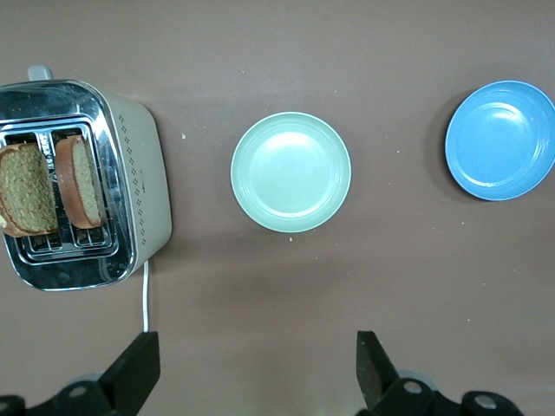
* **camera depth of the surface at column 410, row 39:** 54.6 centimeters
* **depth to the surface at column 222, row 191:** 57.9 centimeters
* **the surface at column 34, row 146 or the surface at column 512, row 141 farther away:** the surface at column 512, row 141
* **camera range to the surface at column 189, row 22:** 53.0 centimeters
* **viewer distance to the surface at column 422, row 321:** 63.3 centimeters
